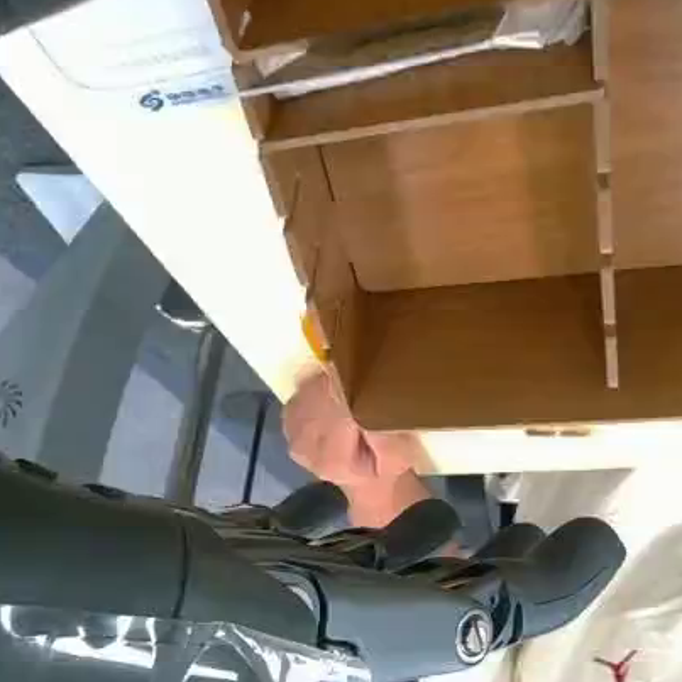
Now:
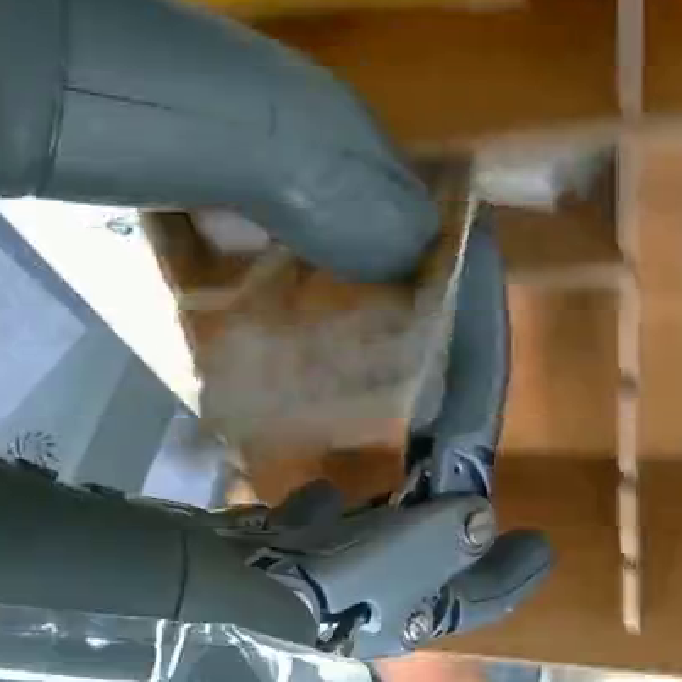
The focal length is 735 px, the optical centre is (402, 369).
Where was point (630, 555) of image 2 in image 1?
[610, 326]
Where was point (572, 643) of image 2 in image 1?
[568, 408]
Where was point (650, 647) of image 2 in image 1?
[627, 399]
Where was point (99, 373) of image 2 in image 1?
[60, 320]
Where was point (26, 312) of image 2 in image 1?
out of view
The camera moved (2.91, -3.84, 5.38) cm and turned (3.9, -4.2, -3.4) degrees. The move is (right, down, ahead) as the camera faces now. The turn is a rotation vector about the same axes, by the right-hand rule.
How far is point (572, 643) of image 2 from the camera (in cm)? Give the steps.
Match in image 1: (568, 408)
Lens distortion: small
With the camera's turn undone = (568, 408) rotated by (-3.9, 4.2, 3.4) degrees = (623, 471)
Shift in y = 471 - 643 = -172 px
Pixels from centre = 471 - 369 = 102 px
Depth = (focal length * move down - pixels from centre * move ahead) / shift = (735 * (-3.84) - 102 * 5.38) / (-172) = (-2822.4 - 548.76) / (-172) = -3371.16 / (-172) = 19.6 cm
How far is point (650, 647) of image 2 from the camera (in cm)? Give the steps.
Match in image 1: (627, 399)
Lens distortion: small
With the camera's turn undone = (627, 399) rotated by (-3.9, 4.2, 3.4) degrees = (685, 466)
Shift in y = 466 - 647 = -181 px
Pixels from centre = 466 - 369 = 97 px
Depth = (focal length * move down - pixels from centre * move ahead) / shift = (735 * (-3.84) - 97 * 5.38) / (-181) = (-2822.4 - 521.86) / (-181) = -3344.26 / (-181) = 18.5 cm
